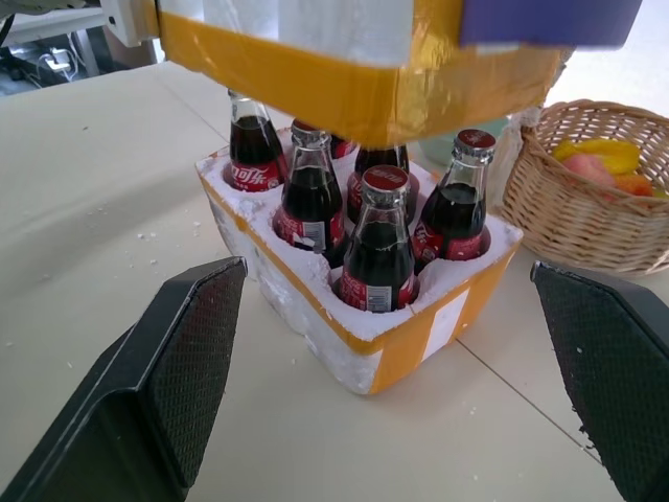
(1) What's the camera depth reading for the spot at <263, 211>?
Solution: Approximately 34.4 centimeters.
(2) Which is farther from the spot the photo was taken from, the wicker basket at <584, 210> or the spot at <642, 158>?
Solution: The spot at <642, 158>.
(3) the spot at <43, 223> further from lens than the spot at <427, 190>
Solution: Yes.
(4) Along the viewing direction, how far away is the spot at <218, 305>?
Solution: Approximately 8.3 centimeters.
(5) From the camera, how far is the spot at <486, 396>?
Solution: Approximately 33.4 centimeters.
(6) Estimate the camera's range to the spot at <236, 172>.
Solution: Approximately 37.0 centimeters.
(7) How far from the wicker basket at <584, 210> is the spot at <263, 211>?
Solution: Approximately 30.0 centimeters.
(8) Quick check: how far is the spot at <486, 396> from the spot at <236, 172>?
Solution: Approximately 28.7 centimeters.
